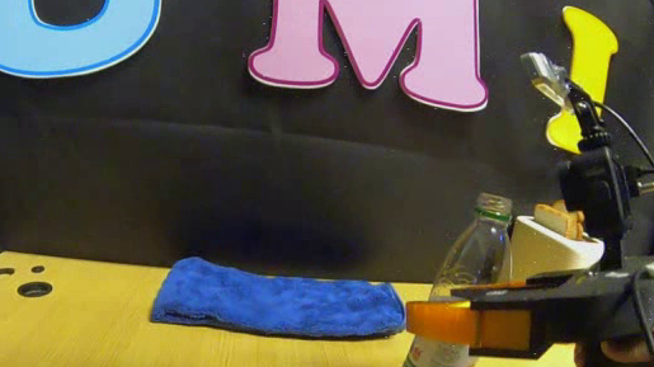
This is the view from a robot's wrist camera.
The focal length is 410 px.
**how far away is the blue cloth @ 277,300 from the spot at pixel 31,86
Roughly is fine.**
The distance of the spot at pixel 31,86 from the blue cloth @ 277,300 is about 50 cm.

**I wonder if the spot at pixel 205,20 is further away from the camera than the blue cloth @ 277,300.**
No.

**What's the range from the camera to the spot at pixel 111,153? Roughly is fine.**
In camera coordinates, the spot at pixel 111,153 has a depth of 51 cm.

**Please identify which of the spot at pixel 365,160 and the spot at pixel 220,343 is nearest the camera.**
For the spot at pixel 365,160 versus the spot at pixel 220,343, closer to the camera is the spot at pixel 220,343.

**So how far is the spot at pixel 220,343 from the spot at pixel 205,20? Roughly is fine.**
distance from the spot at pixel 220,343 to the spot at pixel 205,20 is roughly 47 cm

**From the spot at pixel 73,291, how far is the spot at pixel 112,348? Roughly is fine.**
The straight-line distance between the spot at pixel 73,291 and the spot at pixel 112,348 is 17 cm.

